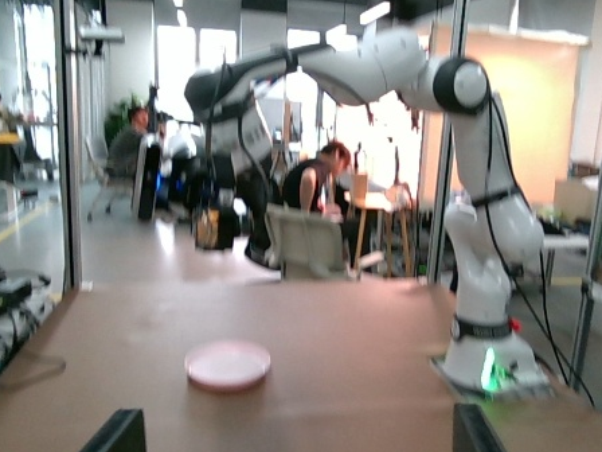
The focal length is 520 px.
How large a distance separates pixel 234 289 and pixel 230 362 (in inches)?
21.62

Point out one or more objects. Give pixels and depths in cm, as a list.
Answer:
- pink plate [227, 365]: 115.2 cm

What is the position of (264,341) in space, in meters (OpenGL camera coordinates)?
(-0.091, -0.290, -1.326)

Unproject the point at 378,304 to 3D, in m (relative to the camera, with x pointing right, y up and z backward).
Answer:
(0.240, -0.243, -1.605)

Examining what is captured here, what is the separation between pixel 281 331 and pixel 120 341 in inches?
15.70

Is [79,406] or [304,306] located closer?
[79,406]

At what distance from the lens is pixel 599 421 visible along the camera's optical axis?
39.12 inches

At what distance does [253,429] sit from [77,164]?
985 mm

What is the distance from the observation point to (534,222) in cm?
102.2

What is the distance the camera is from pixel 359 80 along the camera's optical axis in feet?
2.962

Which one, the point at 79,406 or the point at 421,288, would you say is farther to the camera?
the point at 421,288

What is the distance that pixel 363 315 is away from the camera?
1525 millimetres

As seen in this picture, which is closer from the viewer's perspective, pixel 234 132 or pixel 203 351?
pixel 234 132

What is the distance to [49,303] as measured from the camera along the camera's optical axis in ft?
5.050

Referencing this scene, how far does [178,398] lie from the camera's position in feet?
3.454

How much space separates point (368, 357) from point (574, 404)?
45.9cm

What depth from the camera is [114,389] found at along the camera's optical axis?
1076mm

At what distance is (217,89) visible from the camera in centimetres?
89.1
